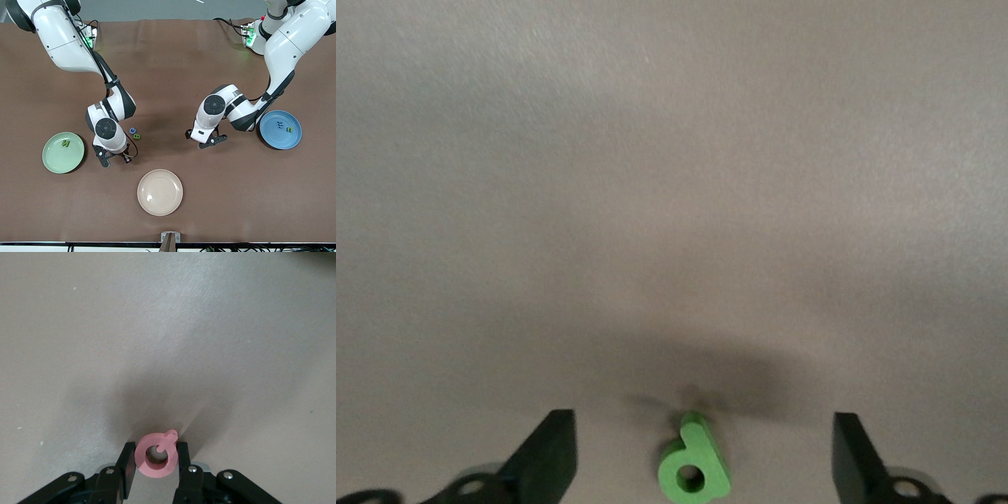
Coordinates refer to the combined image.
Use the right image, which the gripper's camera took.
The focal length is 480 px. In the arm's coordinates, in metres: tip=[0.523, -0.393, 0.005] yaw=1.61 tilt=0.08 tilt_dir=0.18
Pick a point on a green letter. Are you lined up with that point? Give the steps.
Green letter: at (692, 466)
Where the gripper would land: (704, 435)
Offset right in the image: about -0.005 m
Offset up in the image: about -0.017 m
Image right, in the arm's axes = (cos(yaw), sin(yaw)) = (cos(1.61), sin(1.61)) = (-0.039, 0.999)
Image up, in the arm's axes = (-sin(yaw), cos(yaw)) = (-0.999, -0.039)
Move = offset right * image right + offset up * image up = -0.005 * (-0.039, 0.999) + (-0.017) * (-0.999, -0.039) = (0.017, -0.004) m
New position = tip + move = (0.523, -0.393) + (0.017, -0.004) = (0.540, -0.397) m
Distance to move = sqrt(0.017^2 + (-0.004)^2) = 0.017 m
Lined up (within 0.02 m)? 0.017 < 0.02, so yes
